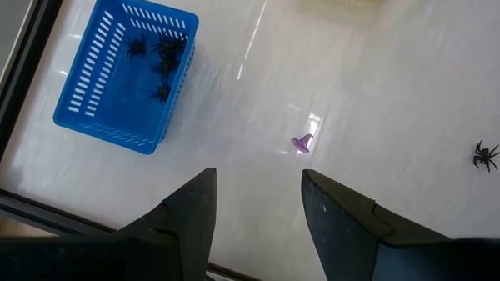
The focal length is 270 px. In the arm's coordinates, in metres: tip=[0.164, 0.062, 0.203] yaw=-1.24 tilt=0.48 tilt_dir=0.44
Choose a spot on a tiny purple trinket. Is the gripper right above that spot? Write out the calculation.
Tiny purple trinket: at (301, 143)
Going straight down, the gripper lands at: (255, 173)
Gap right in the picture ≈ 0.054 m
Gap up in the picture ≈ 0.035 m
Picture right, in the arm's axes = (cos(yaw), sin(yaw)) = (cos(-1.24), sin(-1.24)) = (0.325, -0.946)
Picture up, in the arm's axes = (-sin(yaw), cos(yaw)) = (0.946, 0.325)
Move = gap right × picture right + gap up × picture up = 0.054 × (0.325, -0.946) + 0.035 × (0.946, 0.325) = (0.051, -0.040) m
Target = tip + move = (0.164, 0.062) + (0.051, -0.040) = (0.215, 0.022) m
Length of the move = √(0.051² + (-0.040)²) = 0.065 m
Lined up (within 0.02 m)? 0.065 ≥ 0.02, so no
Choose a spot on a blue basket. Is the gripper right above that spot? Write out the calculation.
Blue basket: at (110, 109)
Going straight down, the gripper lands at: (255, 173)
Gap right in the picture ≈ -0.175 m
Gap up in the picture ≈ 0.077 m
Picture right, in the arm's axes = (cos(yaw), sin(yaw)) = (cos(-1.24), sin(-1.24)) = (0.325, -0.946)
Picture up, in the arm's axes = (-sin(yaw), cos(yaw)) = (0.946, 0.325)
Move = gap right × picture right + gap up × picture up = -0.175 × (0.325, -0.946) + 0.077 × (0.946, 0.325) = (0.016, 0.191) m
Target = tip + move = (0.164, 0.062) + (0.016, 0.191) = (0.180, 0.253) m
Length of the move = √(0.016² + 0.191²) = 0.192 m
Lined up (within 0.02 m)? 0.192 ≥ 0.02, so no
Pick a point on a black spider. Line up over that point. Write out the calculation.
Black spider: at (484, 156)
Going straight down, the gripper lands at: (255, 173)
Gap right in the picture ≈ 0.263 m
Gap up in the picture ≈ 0.018 m
Picture right, in the arm's axes = (cos(yaw), sin(yaw)) = (cos(-1.24), sin(-1.24)) = (0.325, -0.946)
Picture up, in the arm's axes = (-sin(yaw), cos(yaw)) = (0.946, 0.325)
Move = gap right × picture right + gap up × picture up = 0.263 × (0.325, -0.946) + 0.018 × (0.946, 0.325) = (0.103, -0.243) m
Target = tip + move = (0.164, 0.062) + (0.103, -0.243) = (0.267, -0.181) m
Length of the move = √(0.103² + (-0.243)²) = 0.264 m
Lined up before the move (within 0.02 m)? 0.264 ≥ 0.02, so no
